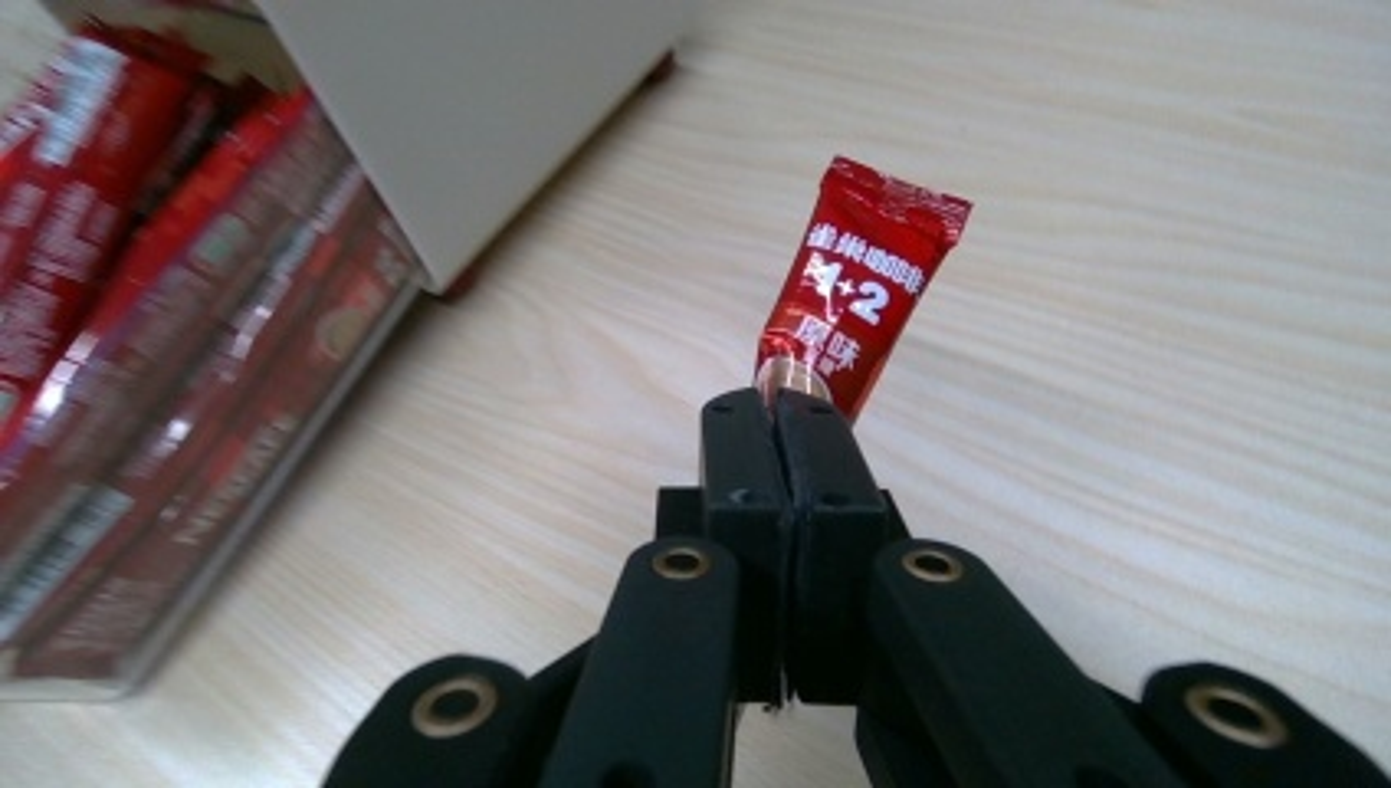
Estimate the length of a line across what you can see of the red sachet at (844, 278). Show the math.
Physical size ≈ 2.1 cm
Opposite edges: (798, 255), (909, 310)
Size in the image = √((909 − 798)² + (310 − 255)²) = 124 px
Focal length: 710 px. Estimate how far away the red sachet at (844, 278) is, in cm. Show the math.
Distance from the camera = focal length × physical size ÷ size in the image = 710 × 2.1 ÷ 124 = 12.0 cm
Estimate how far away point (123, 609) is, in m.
0.16
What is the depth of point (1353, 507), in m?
0.17
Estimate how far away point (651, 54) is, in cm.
25.7
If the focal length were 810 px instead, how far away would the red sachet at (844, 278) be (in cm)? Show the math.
Distance from the camera = focal length × physical size ÷ size in the image = 810 × 2.1 ÷ 124 = 13.7 cm
